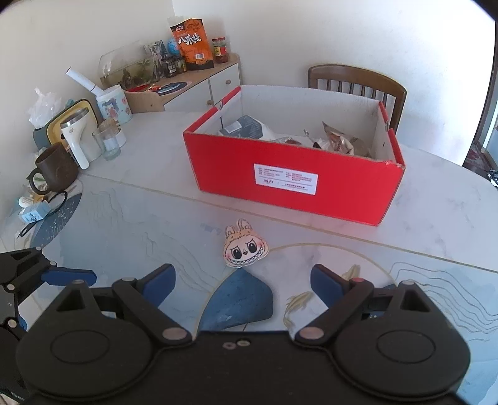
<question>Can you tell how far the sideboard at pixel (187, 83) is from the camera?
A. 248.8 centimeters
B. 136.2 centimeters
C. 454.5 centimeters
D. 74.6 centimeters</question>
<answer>D. 74.6 centimeters</answer>
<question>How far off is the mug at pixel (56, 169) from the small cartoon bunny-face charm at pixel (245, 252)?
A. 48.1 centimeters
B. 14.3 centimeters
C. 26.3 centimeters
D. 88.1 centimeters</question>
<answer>A. 48.1 centimeters</answer>
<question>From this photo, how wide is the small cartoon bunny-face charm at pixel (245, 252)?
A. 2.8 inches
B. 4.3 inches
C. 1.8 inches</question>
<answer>C. 1.8 inches</answer>
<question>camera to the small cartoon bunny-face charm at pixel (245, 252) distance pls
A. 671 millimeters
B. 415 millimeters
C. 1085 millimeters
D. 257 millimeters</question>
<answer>D. 257 millimeters</answer>
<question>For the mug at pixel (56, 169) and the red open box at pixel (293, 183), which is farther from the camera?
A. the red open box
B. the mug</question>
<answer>B. the mug</answer>
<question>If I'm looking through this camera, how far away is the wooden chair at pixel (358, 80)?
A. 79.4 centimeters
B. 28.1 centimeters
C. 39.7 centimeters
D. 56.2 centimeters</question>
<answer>A. 79.4 centimeters</answer>
